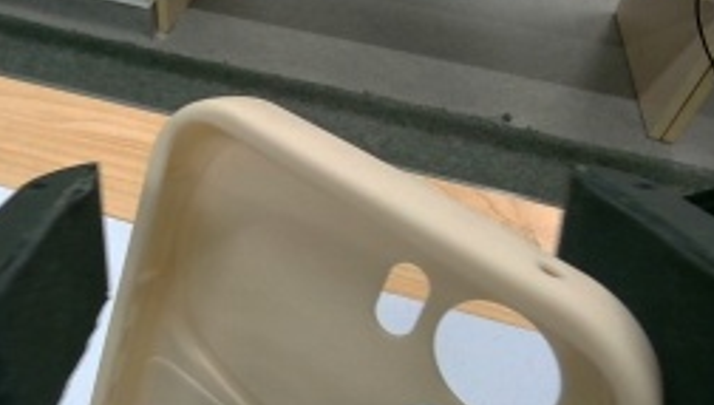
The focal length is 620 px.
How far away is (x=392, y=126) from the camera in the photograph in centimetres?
134.9

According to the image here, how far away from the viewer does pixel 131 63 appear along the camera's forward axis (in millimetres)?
1362

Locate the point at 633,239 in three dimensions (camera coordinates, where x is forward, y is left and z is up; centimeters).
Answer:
(8.6, -3.6, -0.5)

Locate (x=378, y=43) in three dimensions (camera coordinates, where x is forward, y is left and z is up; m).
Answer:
(1.554, -0.051, 0.402)

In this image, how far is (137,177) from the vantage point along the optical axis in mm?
317

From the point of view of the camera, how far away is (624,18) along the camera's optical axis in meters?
1.74

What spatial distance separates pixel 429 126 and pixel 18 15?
1050 millimetres

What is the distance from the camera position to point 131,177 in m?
0.32

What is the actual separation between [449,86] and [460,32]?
0.25m

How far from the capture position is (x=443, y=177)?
127.5cm

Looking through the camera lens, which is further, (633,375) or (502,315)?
(502,315)

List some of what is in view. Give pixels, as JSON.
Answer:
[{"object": "case", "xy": [273, 290]}]

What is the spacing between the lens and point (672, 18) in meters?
1.47

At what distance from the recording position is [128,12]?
1.40 m

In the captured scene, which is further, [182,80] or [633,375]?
[182,80]

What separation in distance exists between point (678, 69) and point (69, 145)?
4.559 ft

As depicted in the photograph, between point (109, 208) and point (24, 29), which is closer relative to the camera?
point (109, 208)

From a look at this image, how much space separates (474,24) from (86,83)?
101.7 centimetres
